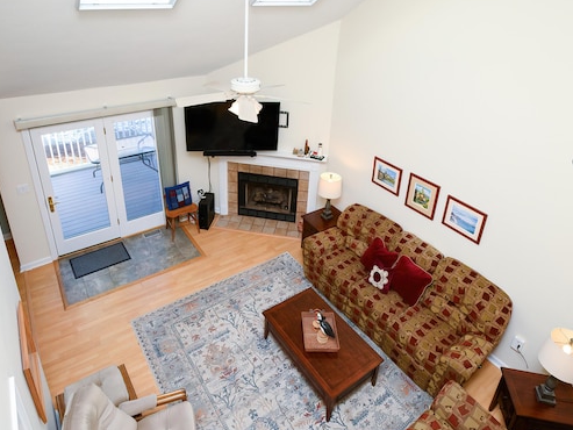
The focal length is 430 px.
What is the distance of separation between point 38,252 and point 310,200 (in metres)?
4.10

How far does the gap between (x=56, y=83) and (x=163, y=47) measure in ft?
4.57

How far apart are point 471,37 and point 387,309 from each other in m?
3.03

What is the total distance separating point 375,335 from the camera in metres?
5.06

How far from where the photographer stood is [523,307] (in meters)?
4.41

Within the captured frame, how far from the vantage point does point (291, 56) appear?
6.00 metres

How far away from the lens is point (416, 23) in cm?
467

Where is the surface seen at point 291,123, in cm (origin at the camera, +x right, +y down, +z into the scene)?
(7, -140, 653)

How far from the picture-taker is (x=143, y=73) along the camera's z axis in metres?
5.46

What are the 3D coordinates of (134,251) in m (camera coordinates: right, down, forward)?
(-2.33, 0.56, 6.59)

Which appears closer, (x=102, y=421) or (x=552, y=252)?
(x=102, y=421)

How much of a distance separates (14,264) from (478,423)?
618cm

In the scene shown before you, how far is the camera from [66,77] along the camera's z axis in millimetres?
4798

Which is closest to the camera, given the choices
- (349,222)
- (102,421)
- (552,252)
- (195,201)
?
(102,421)

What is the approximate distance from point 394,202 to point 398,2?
7.95 feet

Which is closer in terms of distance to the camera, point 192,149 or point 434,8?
point 434,8

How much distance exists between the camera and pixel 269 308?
515 cm

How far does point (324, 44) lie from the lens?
583cm

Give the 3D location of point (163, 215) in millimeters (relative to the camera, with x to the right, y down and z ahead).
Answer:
(-2059, 7, 7181)

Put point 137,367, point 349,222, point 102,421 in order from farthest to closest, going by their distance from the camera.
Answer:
point 349,222
point 137,367
point 102,421

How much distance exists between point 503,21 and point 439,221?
223 centimetres

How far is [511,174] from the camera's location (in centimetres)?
416
